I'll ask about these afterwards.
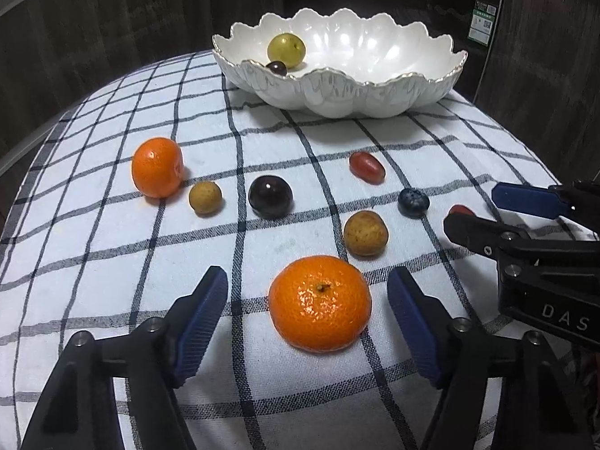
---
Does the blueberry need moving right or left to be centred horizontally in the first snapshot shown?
left
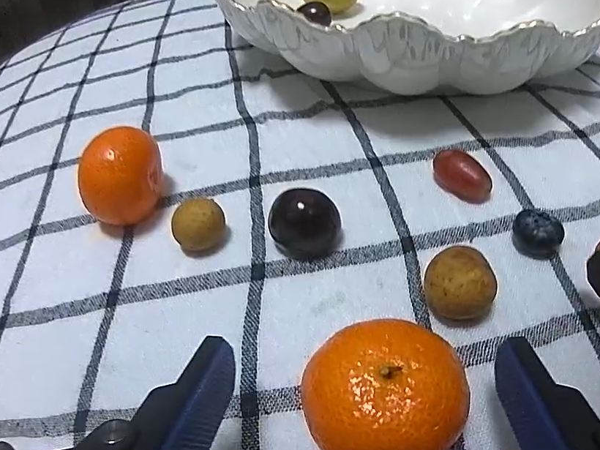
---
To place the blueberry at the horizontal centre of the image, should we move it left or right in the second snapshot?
left
